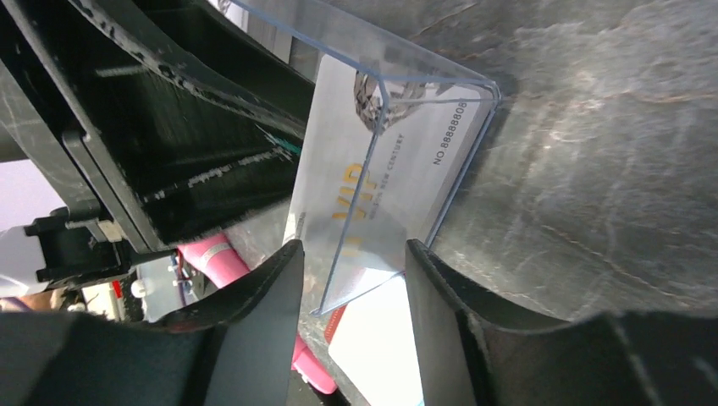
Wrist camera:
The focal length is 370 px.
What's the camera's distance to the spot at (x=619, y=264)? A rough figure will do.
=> 12 cm.
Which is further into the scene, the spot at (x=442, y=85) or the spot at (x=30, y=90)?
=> The spot at (x=442, y=85).
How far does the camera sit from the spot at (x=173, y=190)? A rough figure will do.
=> 12 cm.
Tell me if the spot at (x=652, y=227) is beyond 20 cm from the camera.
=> No.
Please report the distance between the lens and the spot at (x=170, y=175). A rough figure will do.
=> 12 cm.
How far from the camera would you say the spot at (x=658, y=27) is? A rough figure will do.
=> 10 cm.
